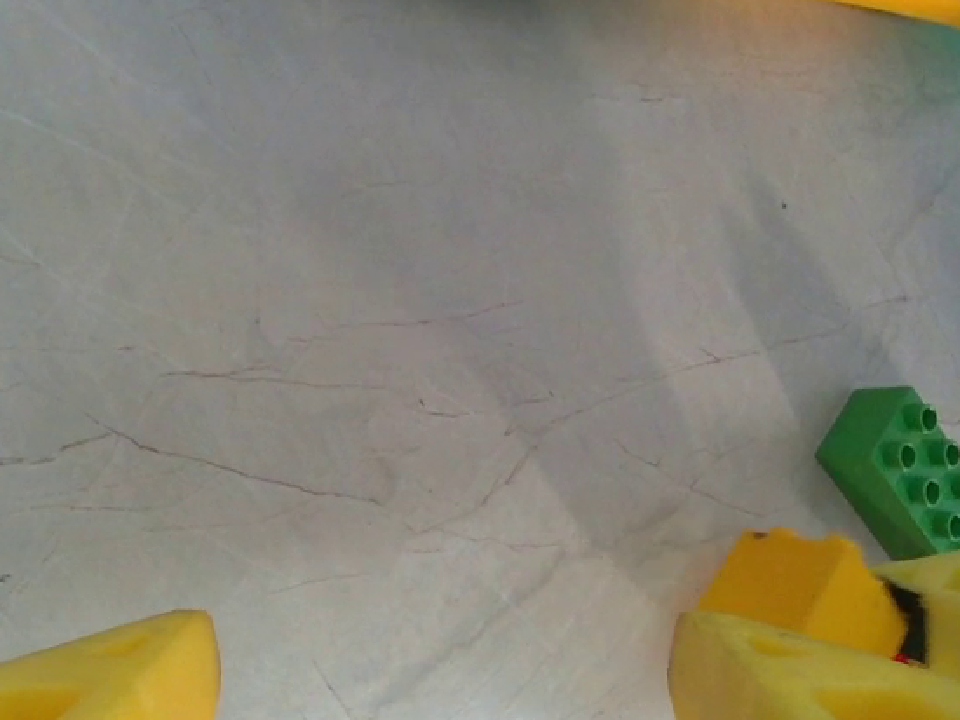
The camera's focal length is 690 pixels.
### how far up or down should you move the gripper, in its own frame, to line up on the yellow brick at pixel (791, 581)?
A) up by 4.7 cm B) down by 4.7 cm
B)

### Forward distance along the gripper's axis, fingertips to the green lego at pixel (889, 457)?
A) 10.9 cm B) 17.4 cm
A)

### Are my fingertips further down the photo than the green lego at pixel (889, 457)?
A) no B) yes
B)

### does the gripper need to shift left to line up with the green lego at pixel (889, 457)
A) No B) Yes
A)

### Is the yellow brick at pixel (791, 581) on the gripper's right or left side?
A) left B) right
B)

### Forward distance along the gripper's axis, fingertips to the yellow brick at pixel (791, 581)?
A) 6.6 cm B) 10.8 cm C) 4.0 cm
A)

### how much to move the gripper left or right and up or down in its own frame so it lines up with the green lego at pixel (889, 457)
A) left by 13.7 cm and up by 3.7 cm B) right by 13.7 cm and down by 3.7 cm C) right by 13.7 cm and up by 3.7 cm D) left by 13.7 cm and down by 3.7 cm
B)

